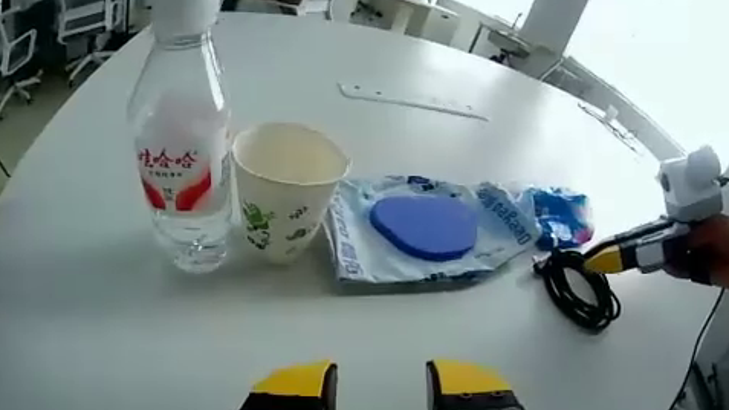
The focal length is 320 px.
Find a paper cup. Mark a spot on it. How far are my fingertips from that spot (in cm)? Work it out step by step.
Where the fingertips would meet: at (376, 347), depth ≈ 12.4 cm
Paper cup: at (289, 167), depth ≈ 21.4 cm
Forward = object depth − fingertip depth = 21.4 − 12.4 = 9.0 cm
Right of the fingertips ≈ -6.1 cm
Down from the fingertips ≈ -8.8 cm
Total distance = √(forward² + right² + down²) = √(9.0² + (-6.1)² + (-8.8)²) = 14.0 cm
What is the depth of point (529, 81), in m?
1.116
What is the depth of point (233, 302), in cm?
19.3
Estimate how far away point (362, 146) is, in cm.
37.1
